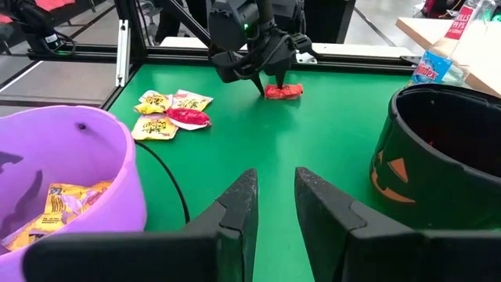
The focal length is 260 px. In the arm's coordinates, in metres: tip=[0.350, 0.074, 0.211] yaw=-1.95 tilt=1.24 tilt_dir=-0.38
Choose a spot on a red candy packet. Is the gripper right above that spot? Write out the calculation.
Red candy packet: pixel (291, 91)
Spot straight below the gripper: below the image
Error right in the image: about 0.079 m
Error up in the image: about 0.406 m
Image right, in the arm's axes = (cos(yaw), sin(yaw)) = (cos(-1.95), sin(-1.95)) = (-0.370, -0.929)
Image up, in the arm's axes = (-sin(yaw), cos(yaw)) = (0.929, -0.370)
Move = error right * image right + error up * image up = 0.079 * (-0.370, -0.929) + 0.406 * (0.929, -0.370) = (0.348, -0.224) m
Goal = tip + move = (0.350, 0.074) + (0.348, -0.224) = (0.698, -0.150) m
Distance to move = sqrt(0.348^2 + (-0.224)^2) = 0.414 m
Lined up (within 0.02 m)? 0.414 >= 0.02, so no
